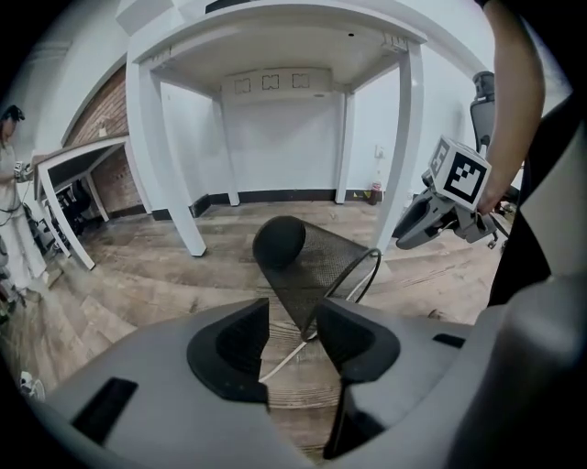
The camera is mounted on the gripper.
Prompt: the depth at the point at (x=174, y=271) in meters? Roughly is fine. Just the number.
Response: 0.44

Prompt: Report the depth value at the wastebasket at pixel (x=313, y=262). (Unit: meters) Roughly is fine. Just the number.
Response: 0.49

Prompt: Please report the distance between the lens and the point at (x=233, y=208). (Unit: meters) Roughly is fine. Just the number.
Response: 0.90

